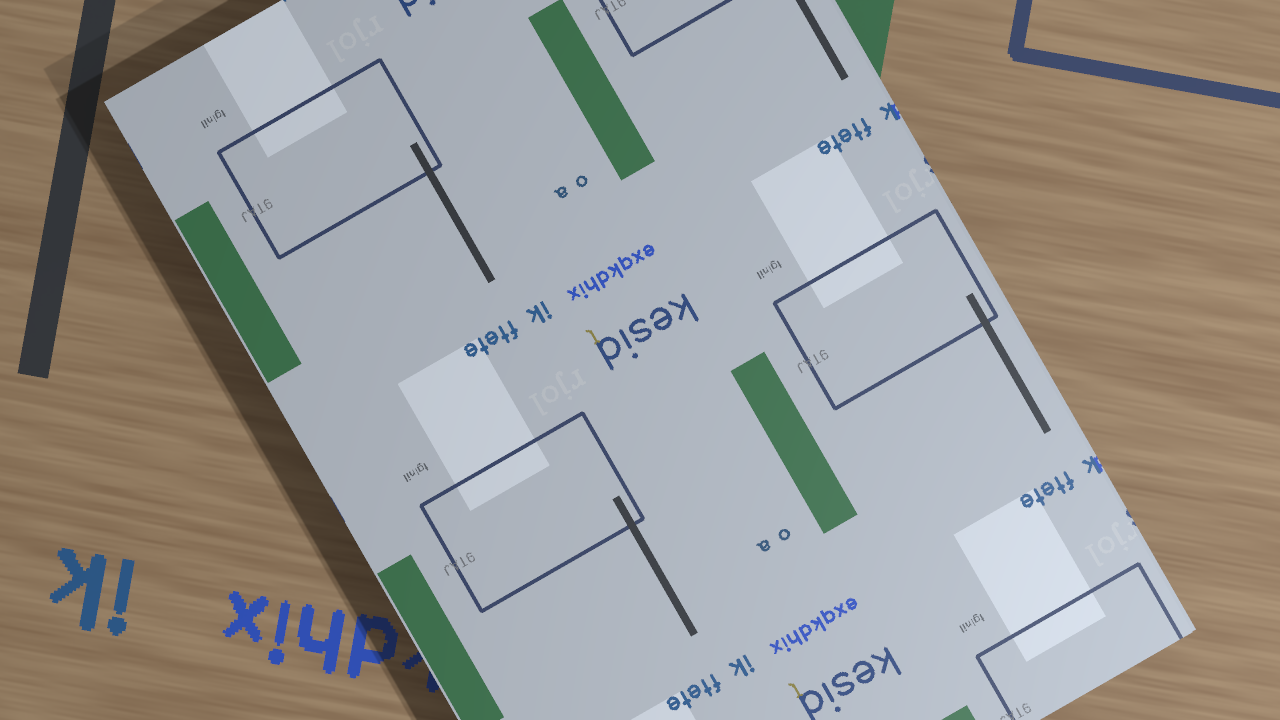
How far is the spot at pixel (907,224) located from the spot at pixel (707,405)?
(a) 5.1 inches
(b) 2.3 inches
(b)
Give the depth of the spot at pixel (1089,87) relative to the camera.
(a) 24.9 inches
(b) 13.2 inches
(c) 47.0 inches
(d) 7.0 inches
(a)
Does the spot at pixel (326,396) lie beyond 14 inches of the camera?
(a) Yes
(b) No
(a)
